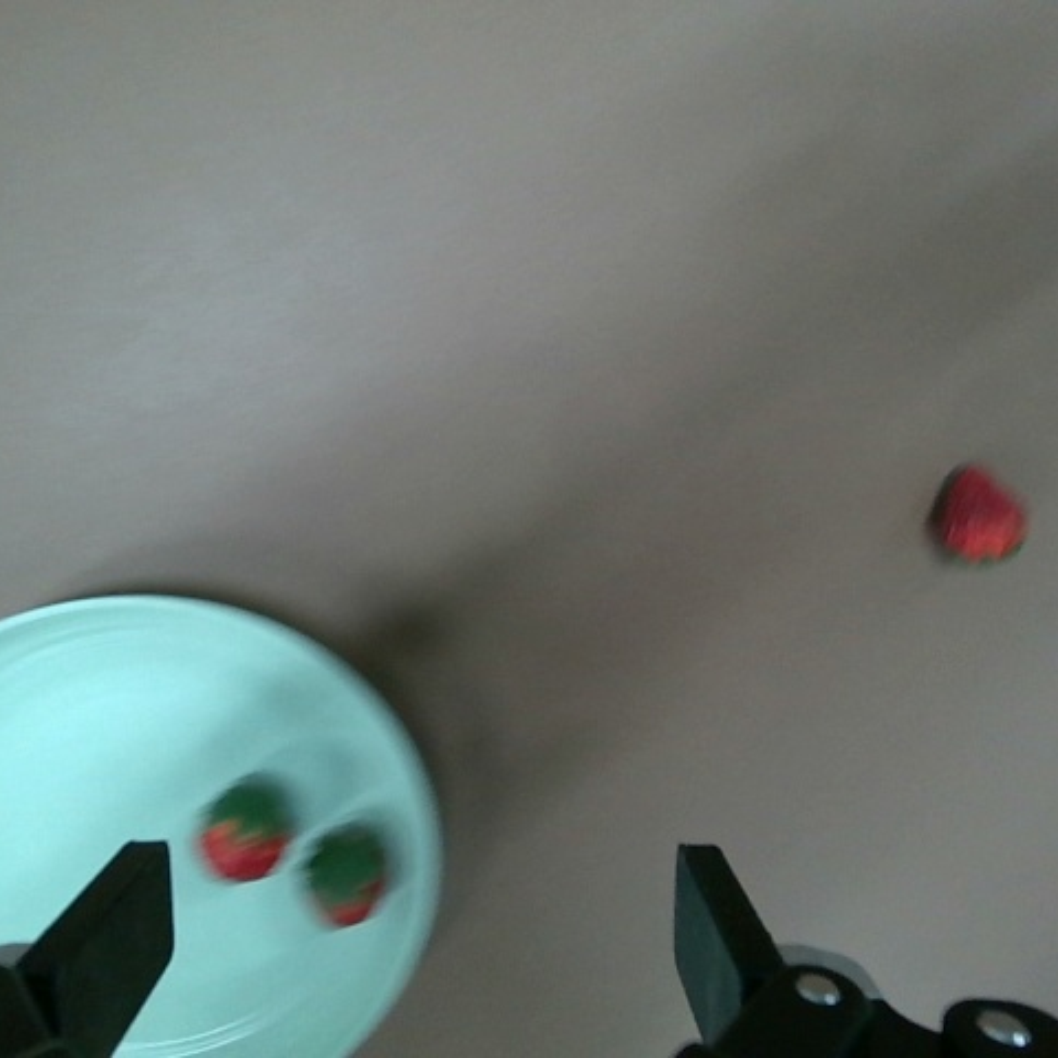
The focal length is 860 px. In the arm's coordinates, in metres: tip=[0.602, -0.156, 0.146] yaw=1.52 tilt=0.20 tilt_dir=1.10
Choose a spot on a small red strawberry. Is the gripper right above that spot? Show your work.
Small red strawberry: at (981, 519)
Going straight down, the gripper lands at: (376, 640)
Offset right in the picture ≈ 0.237 m
Offset up in the picture ≈ 0.036 m
Picture right, in the arm's axes = (cos(yaw), sin(yaw)) = (cos(1.52), sin(1.52)) = (0.051, 0.999)
Picture up, in the arm's axes = (-sin(yaw), cos(yaw)) = (-0.999, 0.051)
Move = offset right * picture right + offset up * picture up = 0.237 * (0.051, 0.999) + 0.036 * (-0.999, 0.051) = (-0.024, 0.239) m
New position = tip + move = (0.602, -0.156) + (-0.024, 0.239) = (0.578, 0.083) m
Length of the move = sqrt((-0.024)^2 + 0.239^2) = 0.240 m
Lined up (within 0.02 m)? 0.240 >= 0.02, so no
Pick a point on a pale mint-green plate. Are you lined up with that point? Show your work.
Pale mint-green plate: at (73, 728)
Going straight down, the gripper lands at: (376, 640)
Offset right in the picture ≈ -0.105 m
Offset up in the picture ≈ -0.021 m
Picture right, in the arm's axes = (cos(yaw), sin(yaw)) = (cos(1.52), sin(1.52)) = (0.051, 0.999)
Picture up, in the arm's axes = (-sin(yaw), cos(yaw)) = (-0.999, 0.051)
Move = offset right * picture right + offset up * picture up = -0.105 * (0.051, 0.999) + (-0.021) * (-0.999, 0.051) = (0.016, -0.106) m
New position = tip + move = (0.602, -0.156) + (0.016, -0.106) = (0.618, -0.262) m
Length of the move = sqrt(0.016^2 + (-0.106)^2) = 0.107 m
Lined up (within 0.02 m)? 0.107 >= 0.02, so no
